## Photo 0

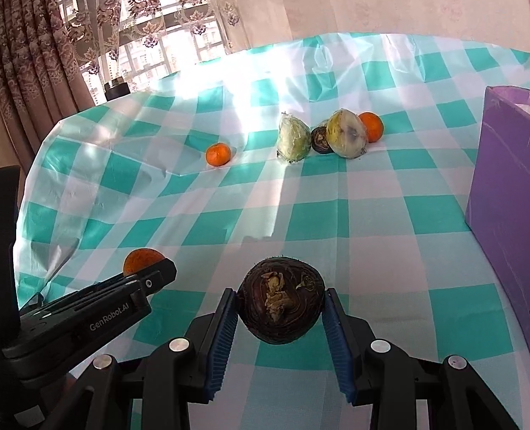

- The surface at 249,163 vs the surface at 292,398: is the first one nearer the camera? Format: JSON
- {"result": false}
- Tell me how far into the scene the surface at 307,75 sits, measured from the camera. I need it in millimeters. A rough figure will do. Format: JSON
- {"result_mm": 432}
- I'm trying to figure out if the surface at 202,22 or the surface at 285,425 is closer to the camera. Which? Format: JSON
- {"result": "surface at 285,425"}
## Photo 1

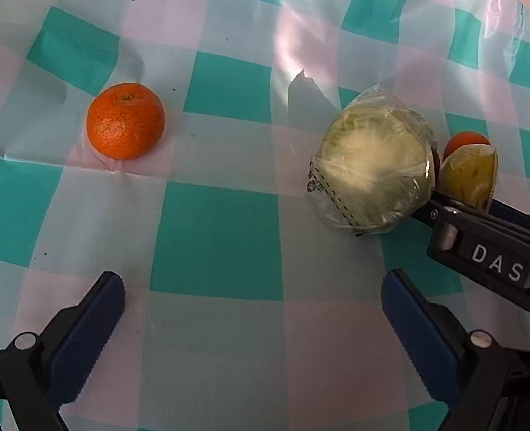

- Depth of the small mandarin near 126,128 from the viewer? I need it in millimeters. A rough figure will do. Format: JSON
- {"result_mm": 131}
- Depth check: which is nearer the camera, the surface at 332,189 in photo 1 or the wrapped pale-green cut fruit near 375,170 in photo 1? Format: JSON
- {"result": "wrapped pale-green cut fruit near 375,170 in photo 1"}
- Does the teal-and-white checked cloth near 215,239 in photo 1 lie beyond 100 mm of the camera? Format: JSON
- {"result": true}
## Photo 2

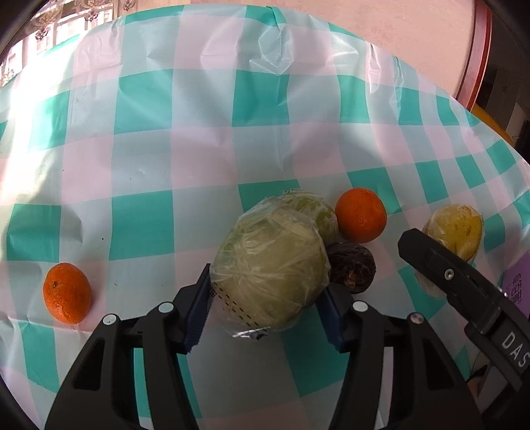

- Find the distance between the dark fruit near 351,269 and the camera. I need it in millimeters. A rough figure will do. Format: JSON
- {"result_mm": 111}
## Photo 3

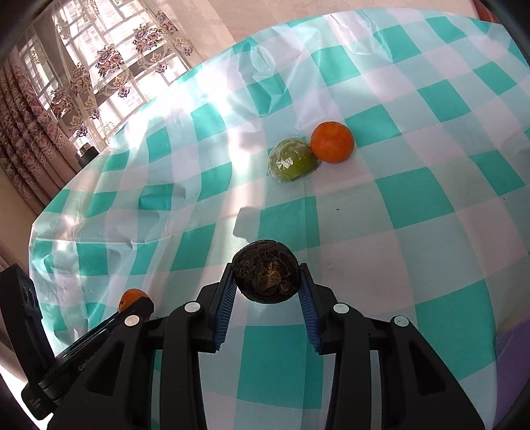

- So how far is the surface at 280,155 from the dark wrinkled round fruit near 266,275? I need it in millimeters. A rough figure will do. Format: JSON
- {"result_mm": 137}
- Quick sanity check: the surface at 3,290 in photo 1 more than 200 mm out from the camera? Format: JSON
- {"result": false}
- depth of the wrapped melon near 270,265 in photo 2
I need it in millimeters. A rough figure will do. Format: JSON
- {"result_mm": 91}
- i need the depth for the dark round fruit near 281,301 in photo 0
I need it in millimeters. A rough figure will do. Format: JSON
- {"result_mm": 104}
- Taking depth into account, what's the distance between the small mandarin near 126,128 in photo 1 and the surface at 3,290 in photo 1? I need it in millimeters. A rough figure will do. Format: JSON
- {"result_mm": 94}
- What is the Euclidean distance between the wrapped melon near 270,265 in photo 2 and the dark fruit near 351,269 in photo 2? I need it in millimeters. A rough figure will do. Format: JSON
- {"result_mm": 54}
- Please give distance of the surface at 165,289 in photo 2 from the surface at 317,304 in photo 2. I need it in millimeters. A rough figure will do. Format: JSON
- {"result_mm": 94}
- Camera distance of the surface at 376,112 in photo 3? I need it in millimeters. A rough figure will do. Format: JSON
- {"result_mm": 198}
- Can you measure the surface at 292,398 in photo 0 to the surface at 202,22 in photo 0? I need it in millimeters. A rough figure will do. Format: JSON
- {"result_mm": 1371}
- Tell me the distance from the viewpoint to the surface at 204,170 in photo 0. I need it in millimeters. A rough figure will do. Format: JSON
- {"result_mm": 418}
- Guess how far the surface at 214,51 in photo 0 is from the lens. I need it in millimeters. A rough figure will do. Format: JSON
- {"result_mm": 1257}
